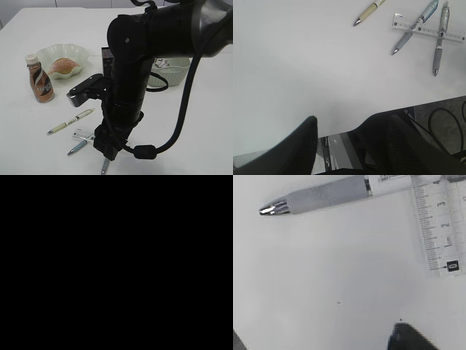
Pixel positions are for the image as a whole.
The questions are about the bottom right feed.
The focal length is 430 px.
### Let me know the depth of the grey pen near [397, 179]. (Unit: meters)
The camera is 0.198 meters from the grey pen near [397, 179].

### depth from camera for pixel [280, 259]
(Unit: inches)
Somewhere near 8.8 inches.

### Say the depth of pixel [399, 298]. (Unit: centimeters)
Roughly 22.7 centimeters from the viewpoint.

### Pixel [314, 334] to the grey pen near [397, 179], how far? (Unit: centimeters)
roughly 9.7 centimeters

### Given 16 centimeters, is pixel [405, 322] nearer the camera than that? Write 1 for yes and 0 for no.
0

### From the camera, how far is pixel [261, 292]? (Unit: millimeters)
Roughly 231 millimeters.

